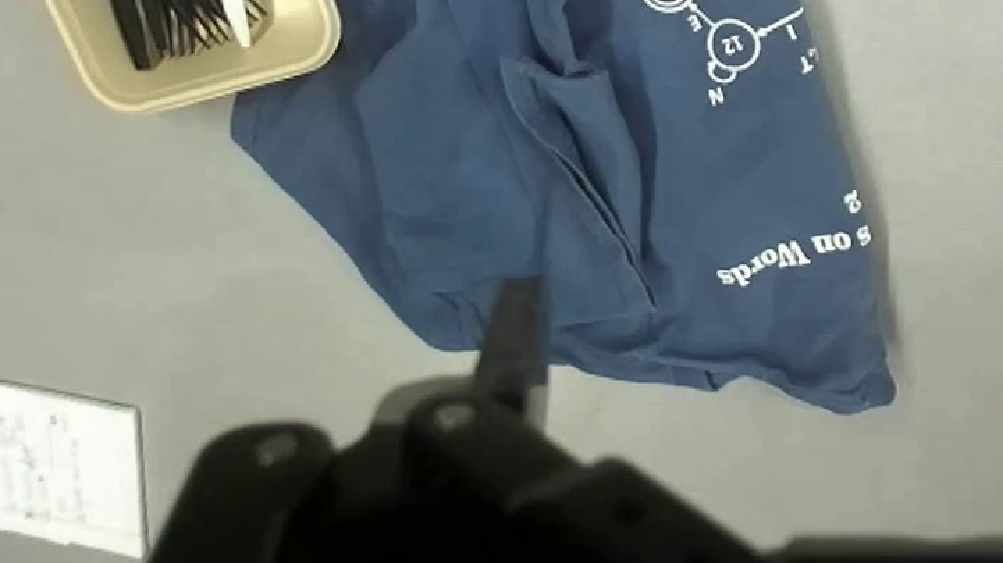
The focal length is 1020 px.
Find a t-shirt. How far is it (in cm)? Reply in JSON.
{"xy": [589, 67], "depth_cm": 54.5}
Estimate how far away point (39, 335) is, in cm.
69.3
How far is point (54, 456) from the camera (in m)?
0.731
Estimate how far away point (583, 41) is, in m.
0.554
